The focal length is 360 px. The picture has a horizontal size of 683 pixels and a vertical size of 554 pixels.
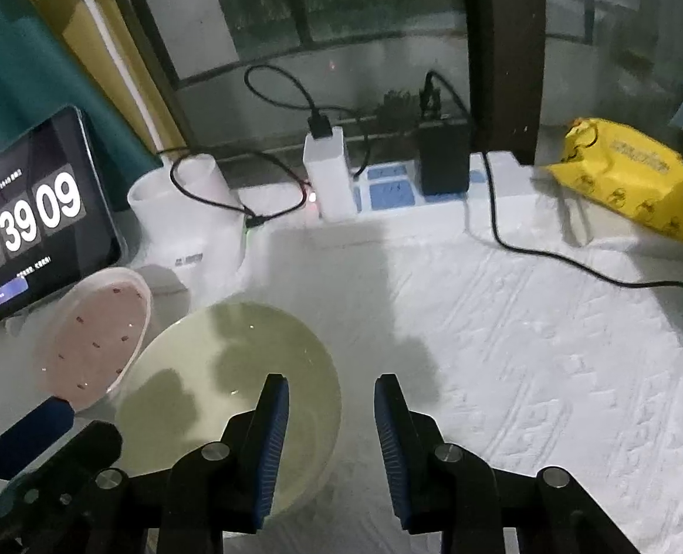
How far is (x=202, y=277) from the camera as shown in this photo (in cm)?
28.8

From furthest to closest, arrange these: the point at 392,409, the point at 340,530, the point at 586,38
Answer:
the point at 586,38 → the point at 340,530 → the point at 392,409

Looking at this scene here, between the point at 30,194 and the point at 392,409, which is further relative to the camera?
the point at 30,194

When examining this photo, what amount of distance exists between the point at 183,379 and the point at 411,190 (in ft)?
0.70

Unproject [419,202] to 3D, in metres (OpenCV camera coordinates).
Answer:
(0.059, -0.057, 0.267)

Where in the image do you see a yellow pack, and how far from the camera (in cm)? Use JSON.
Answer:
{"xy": [629, 176], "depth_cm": 20.0}

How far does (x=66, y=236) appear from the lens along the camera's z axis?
28.8cm

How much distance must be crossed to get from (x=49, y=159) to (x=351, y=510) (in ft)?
1.30

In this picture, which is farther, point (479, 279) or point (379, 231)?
point (379, 231)

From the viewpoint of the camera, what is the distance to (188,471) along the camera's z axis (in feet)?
0.22

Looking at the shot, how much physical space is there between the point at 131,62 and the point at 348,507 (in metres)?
0.35

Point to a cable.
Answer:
[614,281]

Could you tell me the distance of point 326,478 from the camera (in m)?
0.18

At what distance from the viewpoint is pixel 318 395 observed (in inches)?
6.12

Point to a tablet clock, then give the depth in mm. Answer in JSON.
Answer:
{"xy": [28, 217], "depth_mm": 271}

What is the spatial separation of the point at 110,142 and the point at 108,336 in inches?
7.36

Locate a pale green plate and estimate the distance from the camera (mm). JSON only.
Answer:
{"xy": [230, 398], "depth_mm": 200}

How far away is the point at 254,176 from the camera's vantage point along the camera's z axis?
365 mm

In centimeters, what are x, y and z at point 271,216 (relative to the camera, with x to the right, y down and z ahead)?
(-6.3, -5.5, 32.0)

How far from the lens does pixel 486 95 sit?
342 millimetres

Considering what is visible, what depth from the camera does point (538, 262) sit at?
24.1cm
